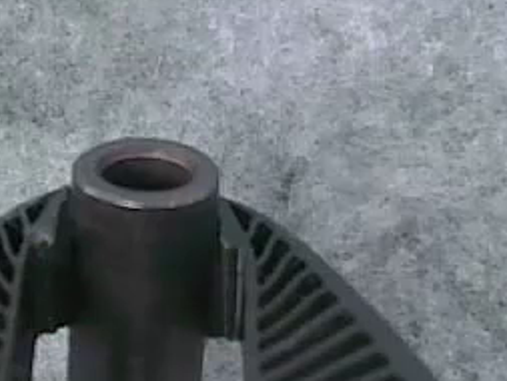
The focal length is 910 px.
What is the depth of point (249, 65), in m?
0.232
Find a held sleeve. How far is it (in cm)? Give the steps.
Location: (139, 291)
Endpoints: (51, 288), (221, 288)
Span in pixels = 221 - 51 = 170 px
Actual span ≈ 2.3 cm
Distance from the camera = focal length × actual span / span in pixels = 910 × 2.3 / 170 = 12.3 cm
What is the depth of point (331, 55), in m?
0.234
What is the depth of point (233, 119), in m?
0.223
